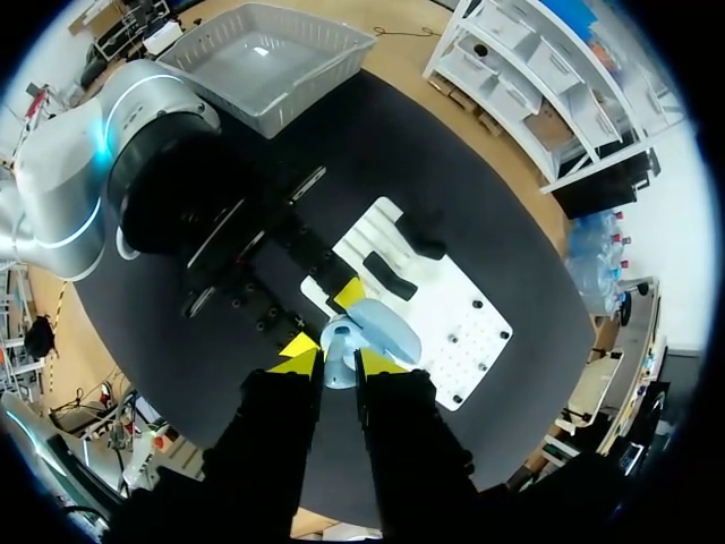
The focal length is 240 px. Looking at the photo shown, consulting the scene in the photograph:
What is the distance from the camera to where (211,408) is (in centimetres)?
25.3

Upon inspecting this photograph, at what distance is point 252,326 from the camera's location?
0.270 m

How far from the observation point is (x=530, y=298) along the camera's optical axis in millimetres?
320

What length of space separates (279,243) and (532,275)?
16.03 inches

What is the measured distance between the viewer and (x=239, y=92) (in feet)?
0.964

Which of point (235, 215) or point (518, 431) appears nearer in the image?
point (235, 215)

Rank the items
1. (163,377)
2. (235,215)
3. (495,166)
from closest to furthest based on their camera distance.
(235,215) → (163,377) → (495,166)

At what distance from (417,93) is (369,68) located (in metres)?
0.355

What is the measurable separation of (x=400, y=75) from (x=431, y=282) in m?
1.575

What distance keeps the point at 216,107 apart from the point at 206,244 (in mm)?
318

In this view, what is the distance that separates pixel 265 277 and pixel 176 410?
0.874 feet

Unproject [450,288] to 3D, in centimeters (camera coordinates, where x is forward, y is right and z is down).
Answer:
(29.7, 13.5, 3.2)

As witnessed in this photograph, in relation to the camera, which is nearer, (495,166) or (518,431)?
(518,431)

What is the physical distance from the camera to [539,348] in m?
0.318

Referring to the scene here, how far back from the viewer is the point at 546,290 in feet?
1.072

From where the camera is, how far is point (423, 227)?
304mm

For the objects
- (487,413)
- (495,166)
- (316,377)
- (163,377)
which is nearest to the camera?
(316,377)

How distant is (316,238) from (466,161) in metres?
0.317

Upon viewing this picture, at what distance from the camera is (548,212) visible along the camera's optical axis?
1.216m

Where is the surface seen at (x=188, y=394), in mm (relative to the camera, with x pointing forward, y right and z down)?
(249, -228, 187)

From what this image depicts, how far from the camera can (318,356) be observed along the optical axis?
98mm

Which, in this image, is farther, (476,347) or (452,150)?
(452,150)

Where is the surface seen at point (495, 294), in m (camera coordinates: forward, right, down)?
(0.311, 0.222, 0.045)
